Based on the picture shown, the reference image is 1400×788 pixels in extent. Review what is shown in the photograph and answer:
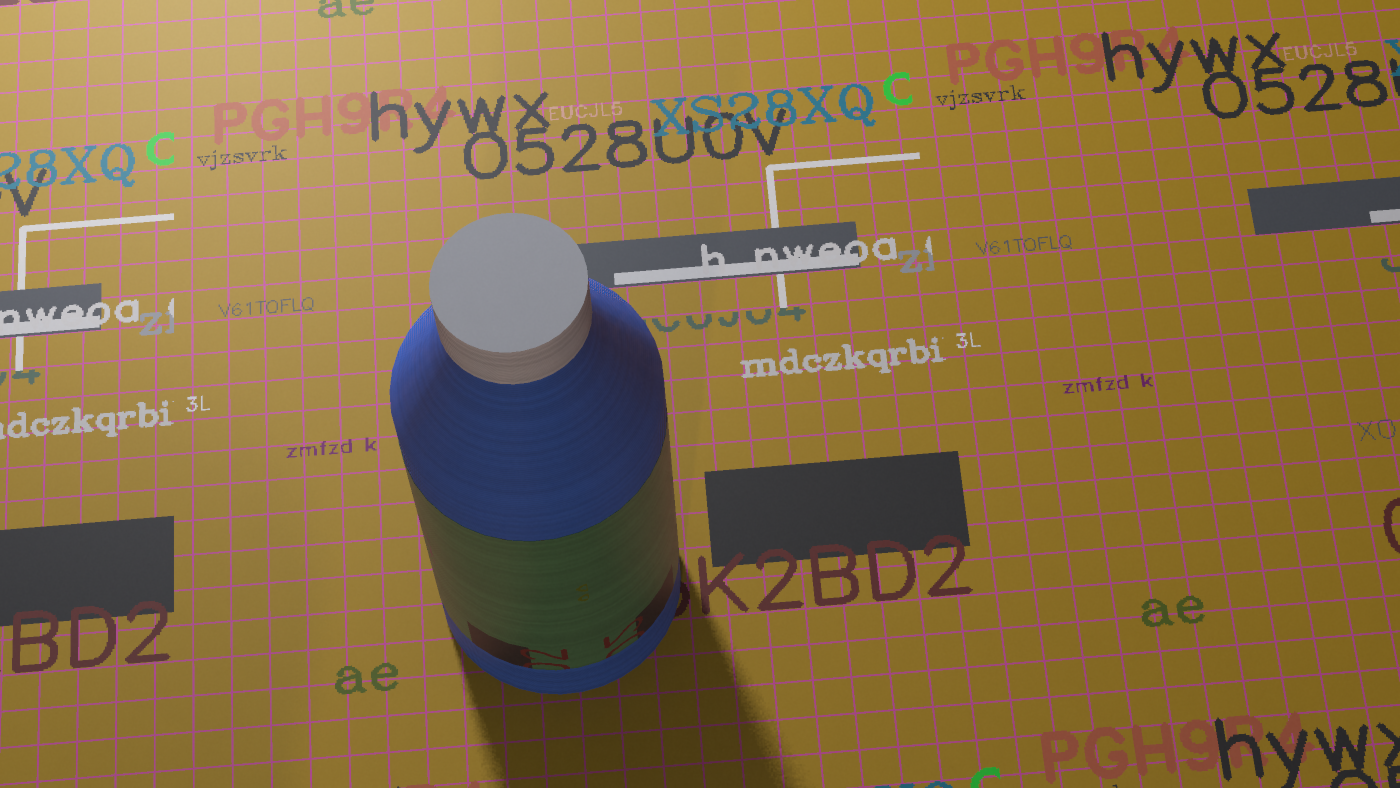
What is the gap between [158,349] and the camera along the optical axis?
0.73 meters

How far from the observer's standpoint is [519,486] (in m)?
0.59

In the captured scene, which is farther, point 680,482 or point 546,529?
point 680,482

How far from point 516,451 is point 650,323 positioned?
144 millimetres

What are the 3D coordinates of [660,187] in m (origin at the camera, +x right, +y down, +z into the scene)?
(-0.010, -0.051, 0.743)

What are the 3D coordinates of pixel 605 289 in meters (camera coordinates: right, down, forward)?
(-0.019, -0.021, 0.611)

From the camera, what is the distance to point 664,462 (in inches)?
24.58

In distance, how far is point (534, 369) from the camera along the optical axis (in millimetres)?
570

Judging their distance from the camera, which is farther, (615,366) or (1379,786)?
(1379,786)

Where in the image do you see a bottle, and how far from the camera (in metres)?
(539,459), 0.588 metres

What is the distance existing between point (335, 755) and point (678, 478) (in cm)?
10.2

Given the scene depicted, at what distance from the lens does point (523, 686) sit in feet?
2.24

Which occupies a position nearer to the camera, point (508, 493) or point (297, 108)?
point (508, 493)

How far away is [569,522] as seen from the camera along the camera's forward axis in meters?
0.60

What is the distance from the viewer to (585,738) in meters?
0.68

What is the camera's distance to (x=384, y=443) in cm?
71.4

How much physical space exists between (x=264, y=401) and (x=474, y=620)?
0.10 meters
